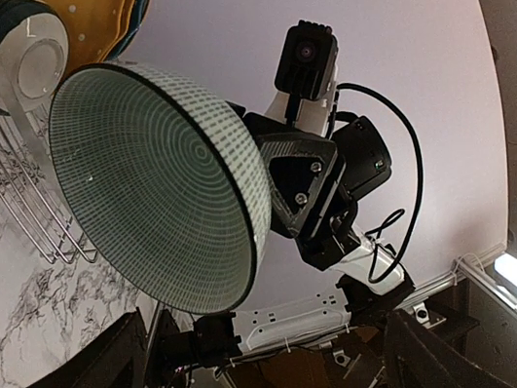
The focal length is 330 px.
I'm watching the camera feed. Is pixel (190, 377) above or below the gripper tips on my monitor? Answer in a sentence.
Pixel (190, 377) appears below the gripper tips in the image.
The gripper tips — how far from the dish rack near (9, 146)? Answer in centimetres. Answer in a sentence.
The gap from the gripper tips to the dish rack near (9, 146) is around 37.4 centimeters.
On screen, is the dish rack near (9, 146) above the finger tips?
Yes.
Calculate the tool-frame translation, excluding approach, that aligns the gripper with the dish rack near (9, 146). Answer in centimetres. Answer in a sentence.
The in-plane displacement from the gripper axis to the dish rack near (9, 146) amounts to 29.9 centimeters to the left and 2.7 centimeters down.
